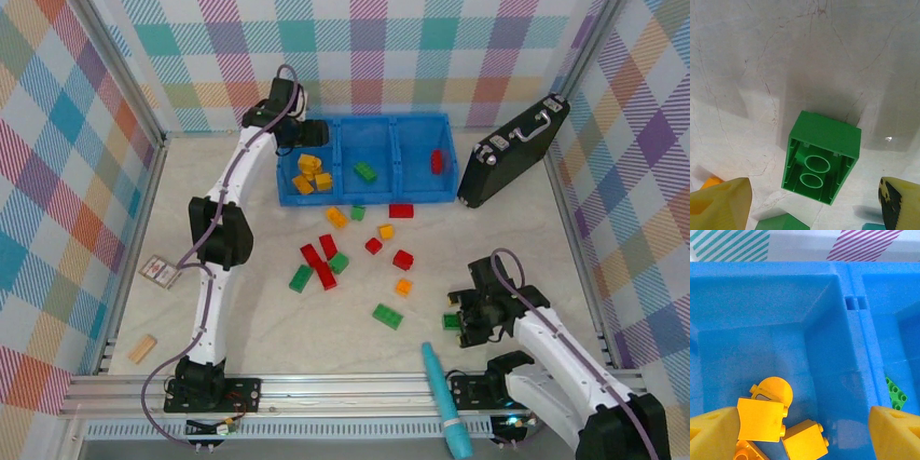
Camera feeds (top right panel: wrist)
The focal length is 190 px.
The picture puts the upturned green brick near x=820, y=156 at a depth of nine centimetres.
